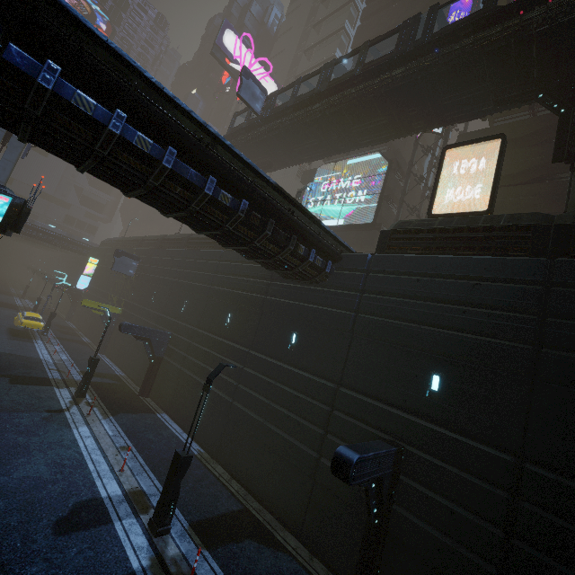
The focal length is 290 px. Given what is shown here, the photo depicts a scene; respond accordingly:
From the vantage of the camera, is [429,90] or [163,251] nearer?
[429,90]

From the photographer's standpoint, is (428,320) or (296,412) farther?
(296,412)

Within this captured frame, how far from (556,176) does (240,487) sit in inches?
1076

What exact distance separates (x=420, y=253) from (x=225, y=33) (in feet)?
178

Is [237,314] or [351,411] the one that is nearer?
[351,411]

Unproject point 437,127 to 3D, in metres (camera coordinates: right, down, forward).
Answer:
(9.89, -10.60, 19.00)

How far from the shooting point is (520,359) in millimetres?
8492

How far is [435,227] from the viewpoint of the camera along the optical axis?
12.0 metres

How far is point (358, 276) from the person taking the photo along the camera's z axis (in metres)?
13.0

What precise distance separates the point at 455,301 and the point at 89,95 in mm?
12174

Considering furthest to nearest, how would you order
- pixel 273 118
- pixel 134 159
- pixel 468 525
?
pixel 273 118 > pixel 468 525 > pixel 134 159

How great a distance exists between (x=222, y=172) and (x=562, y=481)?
12397 millimetres

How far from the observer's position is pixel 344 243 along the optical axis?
13094 mm

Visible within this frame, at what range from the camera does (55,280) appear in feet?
164

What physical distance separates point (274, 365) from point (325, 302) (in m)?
4.14

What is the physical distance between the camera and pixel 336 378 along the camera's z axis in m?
12.3

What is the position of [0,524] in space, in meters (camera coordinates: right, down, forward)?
(-8.03, 6.63, 8.05)

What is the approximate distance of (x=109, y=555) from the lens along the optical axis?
8109 millimetres

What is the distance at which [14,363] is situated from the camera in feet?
65.6

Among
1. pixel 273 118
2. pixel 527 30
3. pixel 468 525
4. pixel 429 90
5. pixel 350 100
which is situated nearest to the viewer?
pixel 468 525

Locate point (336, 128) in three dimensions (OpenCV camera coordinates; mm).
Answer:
(3694, -12030, 21688)

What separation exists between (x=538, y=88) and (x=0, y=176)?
3497cm

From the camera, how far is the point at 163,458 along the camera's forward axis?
13.9m
